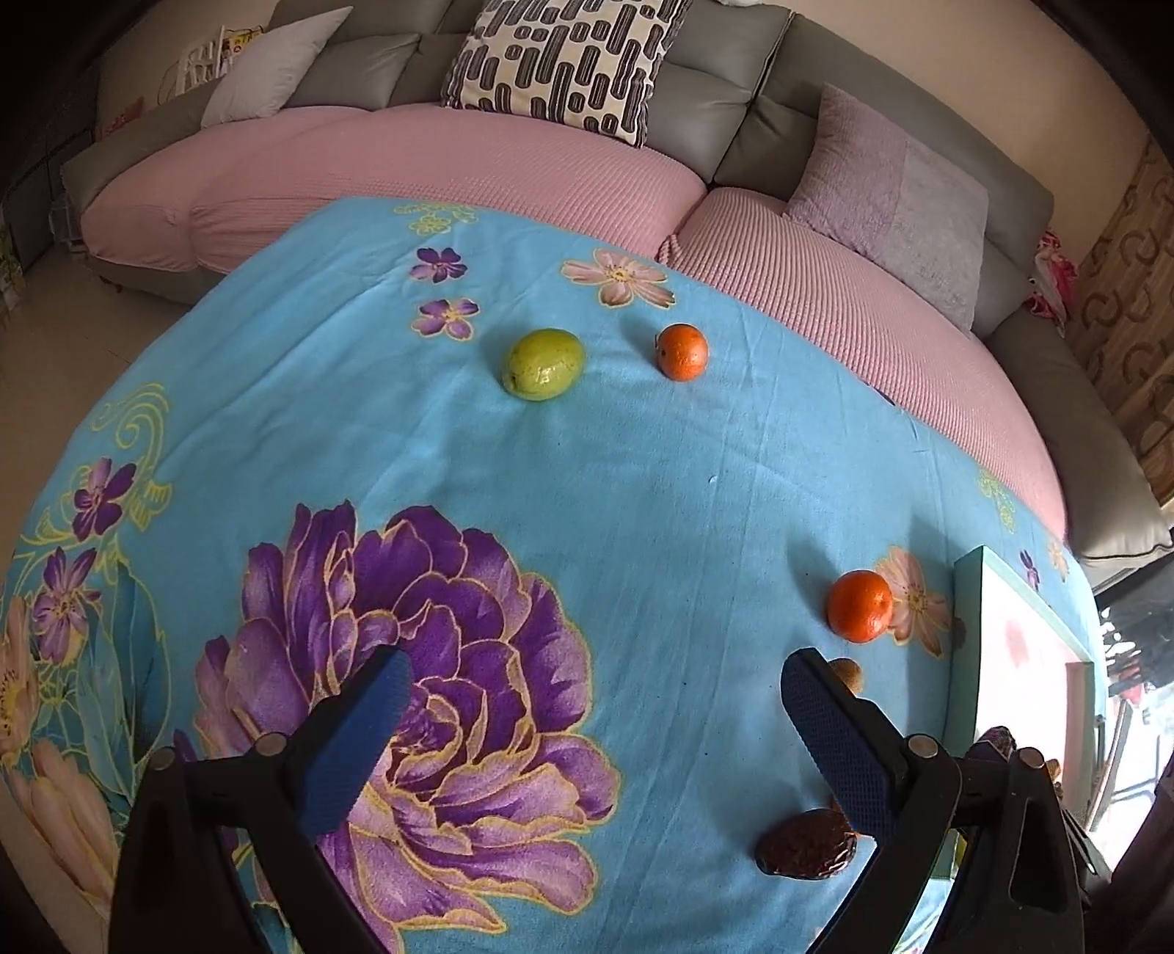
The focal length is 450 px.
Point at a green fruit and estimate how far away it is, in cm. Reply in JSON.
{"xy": [548, 359], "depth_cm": 22.0}
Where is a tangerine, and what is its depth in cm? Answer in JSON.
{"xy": [858, 597], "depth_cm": 19.9}
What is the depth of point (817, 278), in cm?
43.9
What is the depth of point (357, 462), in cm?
18.8
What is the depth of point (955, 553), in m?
0.274
